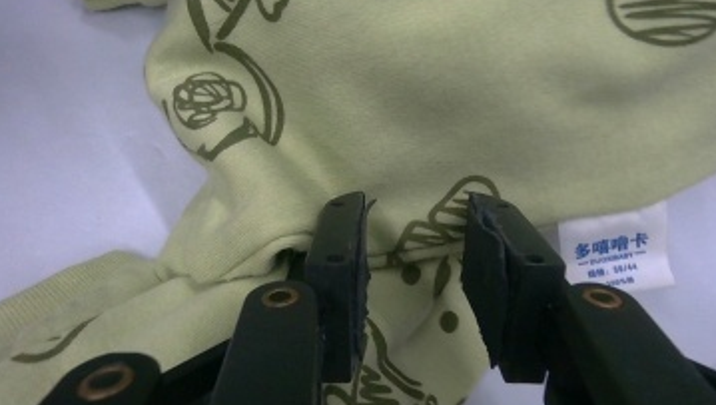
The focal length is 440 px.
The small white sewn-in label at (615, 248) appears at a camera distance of 11 centimeters.
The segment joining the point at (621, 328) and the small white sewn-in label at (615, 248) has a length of 5 centimeters.
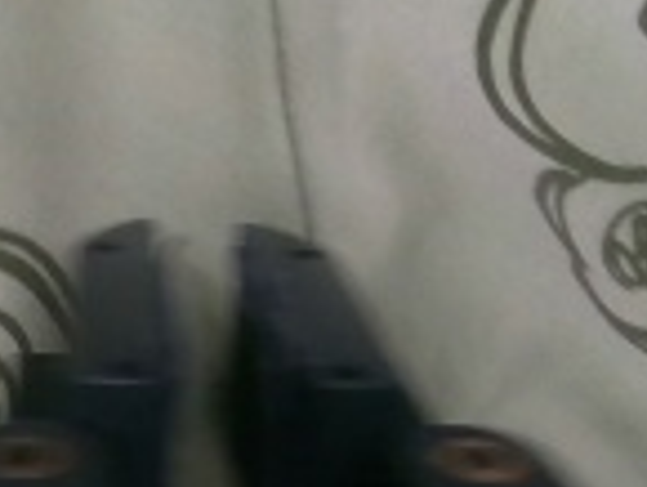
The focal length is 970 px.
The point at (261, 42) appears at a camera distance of 13 centimeters.
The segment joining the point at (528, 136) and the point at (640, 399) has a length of 4 centimeters.
